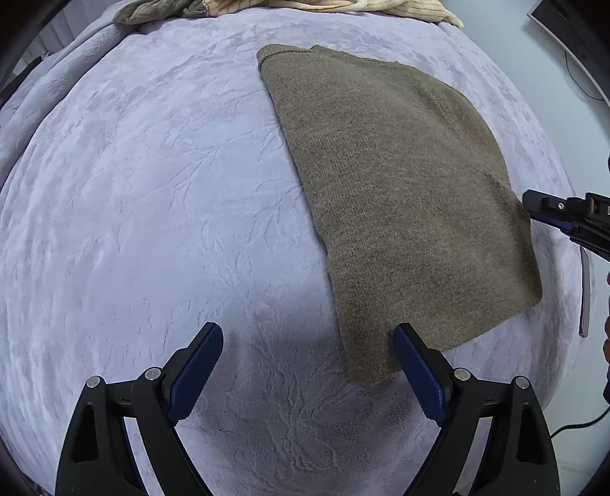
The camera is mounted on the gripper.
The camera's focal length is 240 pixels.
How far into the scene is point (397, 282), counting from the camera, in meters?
roughly 0.130 meters
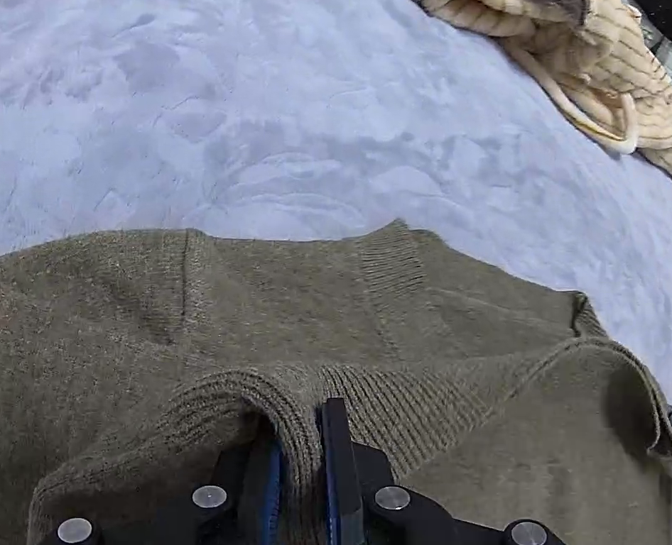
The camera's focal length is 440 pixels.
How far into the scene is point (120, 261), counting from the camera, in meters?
roughly 0.137 meters
